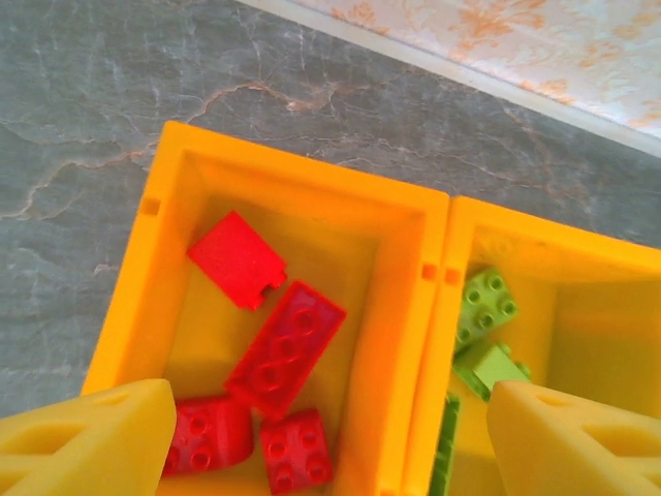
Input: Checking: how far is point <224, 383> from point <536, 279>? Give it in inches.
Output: The real-world distance between point <224, 383> and point <536, 279> is approximately 7.6 inches.
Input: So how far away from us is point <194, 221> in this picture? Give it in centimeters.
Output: The z-distance from the camera to point <194, 221> is 19.7 centimeters.
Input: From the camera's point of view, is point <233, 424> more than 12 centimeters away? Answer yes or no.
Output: Yes
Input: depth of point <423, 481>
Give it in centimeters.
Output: The camera sees point <423, 481> at a depth of 15.2 centimeters.
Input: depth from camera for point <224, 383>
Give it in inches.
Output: Looking through the camera, point <224, 383> is about 7.8 inches away.
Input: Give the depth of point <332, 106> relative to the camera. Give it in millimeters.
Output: The camera sees point <332, 106> at a depth of 251 millimeters.
